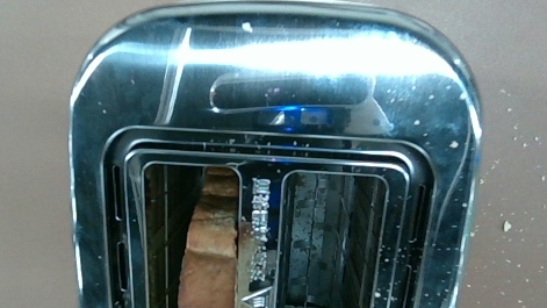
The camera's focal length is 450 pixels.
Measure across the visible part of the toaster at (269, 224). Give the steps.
True size ≈ 14.7 cm
Opposite edges: (74, 207), (467, 242)
Size in pixels = sqrt((467 - 74)^2 + (242 - 207)^2) = 395 px
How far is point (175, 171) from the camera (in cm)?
18.7
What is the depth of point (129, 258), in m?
0.179
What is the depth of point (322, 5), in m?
0.146
